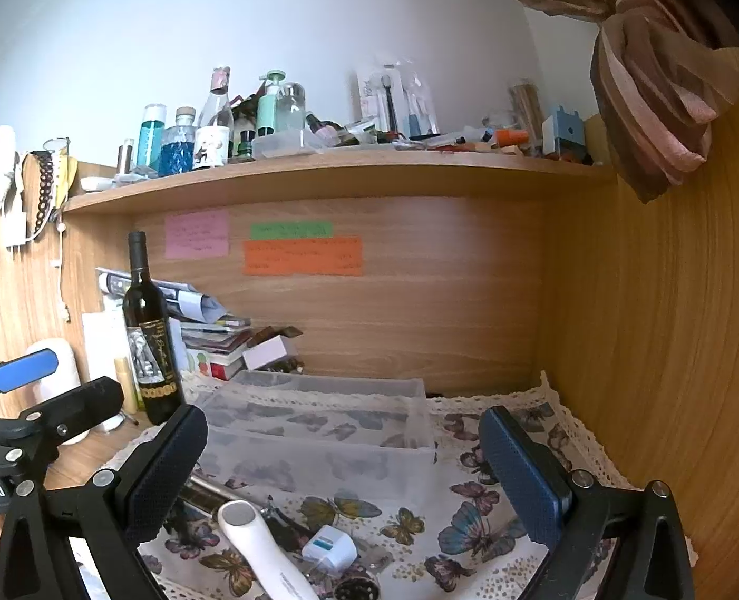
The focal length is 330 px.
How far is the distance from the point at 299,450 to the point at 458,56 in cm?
67.3

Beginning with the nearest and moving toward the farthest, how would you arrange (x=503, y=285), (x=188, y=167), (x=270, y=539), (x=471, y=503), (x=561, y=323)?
(x=270, y=539) → (x=471, y=503) → (x=188, y=167) → (x=561, y=323) → (x=503, y=285)

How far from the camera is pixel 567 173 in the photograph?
0.28 meters

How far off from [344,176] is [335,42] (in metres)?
0.38

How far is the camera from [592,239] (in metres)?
0.34

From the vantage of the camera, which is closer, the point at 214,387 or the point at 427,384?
the point at 214,387

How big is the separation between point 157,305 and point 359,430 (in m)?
0.33

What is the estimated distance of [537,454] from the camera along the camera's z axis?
73 mm

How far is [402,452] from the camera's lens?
0.27 metres

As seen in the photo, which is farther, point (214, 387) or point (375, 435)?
point (214, 387)

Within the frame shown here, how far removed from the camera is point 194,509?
0.24 metres

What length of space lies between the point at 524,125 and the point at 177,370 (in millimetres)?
622

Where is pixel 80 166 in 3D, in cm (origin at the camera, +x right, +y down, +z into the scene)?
(-47.3, -23.7, 34.7)

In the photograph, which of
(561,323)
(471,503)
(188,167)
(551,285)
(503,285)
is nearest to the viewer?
(471,503)

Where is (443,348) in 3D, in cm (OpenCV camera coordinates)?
(12.7, 8.2, 54.4)

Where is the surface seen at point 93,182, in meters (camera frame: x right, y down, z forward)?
(-0.427, -0.197, 0.349)

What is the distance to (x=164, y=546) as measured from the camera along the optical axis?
183 millimetres

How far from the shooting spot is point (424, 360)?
1.801 ft

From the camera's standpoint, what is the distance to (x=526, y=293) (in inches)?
20.29

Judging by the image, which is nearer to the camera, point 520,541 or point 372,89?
point 520,541

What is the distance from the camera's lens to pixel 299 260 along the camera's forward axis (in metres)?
0.53

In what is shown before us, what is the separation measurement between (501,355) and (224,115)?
0.57m

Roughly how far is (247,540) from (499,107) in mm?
696
